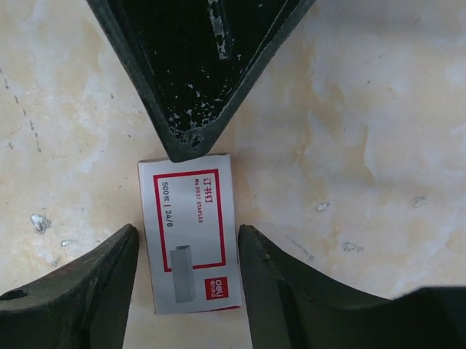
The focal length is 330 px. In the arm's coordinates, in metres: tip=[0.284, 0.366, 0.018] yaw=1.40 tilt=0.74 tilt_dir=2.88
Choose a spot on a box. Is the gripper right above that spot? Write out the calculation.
Box: at (187, 195)
Going straight down, the gripper lands at: (189, 232)
Offset right in the image ≈ -0.001 m
Offset up in the image ≈ 0.018 m
Image right, in the arm's axes = (cos(yaw), sin(yaw)) = (cos(1.40), sin(1.40)) = (0.170, 0.985)
Image up, in the arm's axes = (-sin(yaw), cos(yaw)) = (-0.985, 0.170)
Move = offset right * image right + offset up * image up = -0.001 * (0.170, 0.985) + 0.018 * (-0.985, 0.170) = (-0.018, 0.002) m
Target = tip + move = (0.284, 0.366) + (-0.018, 0.002) = (0.266, 0.368) m
Length of the move = sqrt((-0.018)^2 + 0.002^2) = 0.018 m
Lined up (within 0.02 m)? 0.018 < 0.02, so yes
